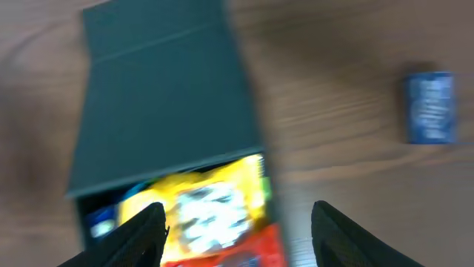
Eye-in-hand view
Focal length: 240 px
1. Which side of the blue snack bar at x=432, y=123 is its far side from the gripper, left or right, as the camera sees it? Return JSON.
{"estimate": "right"}
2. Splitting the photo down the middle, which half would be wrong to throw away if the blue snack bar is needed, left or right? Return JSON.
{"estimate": "right"}
